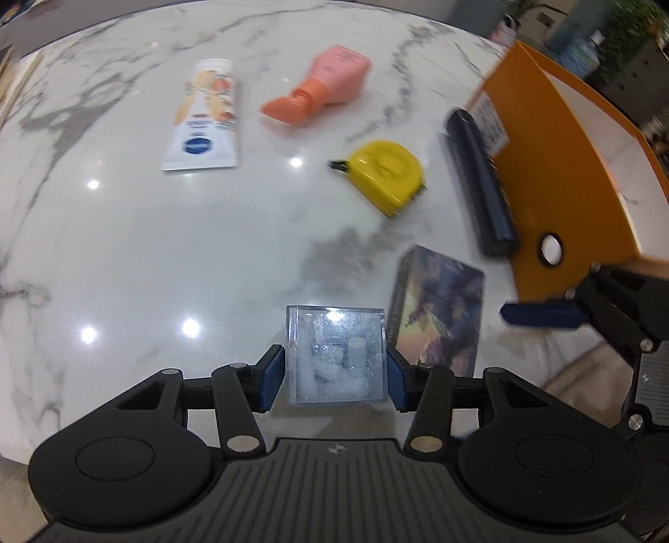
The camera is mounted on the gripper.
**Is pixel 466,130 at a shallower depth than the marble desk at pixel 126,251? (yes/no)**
no

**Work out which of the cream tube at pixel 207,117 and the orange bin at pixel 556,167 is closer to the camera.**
the orange bin

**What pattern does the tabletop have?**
It has grey marble-like veins on a white surface.

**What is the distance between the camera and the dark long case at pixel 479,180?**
about 21.8 cm

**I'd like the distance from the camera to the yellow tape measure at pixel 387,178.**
about 21.1 cm

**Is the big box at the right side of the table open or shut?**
open

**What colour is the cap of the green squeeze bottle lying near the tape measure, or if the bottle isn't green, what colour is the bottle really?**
pink

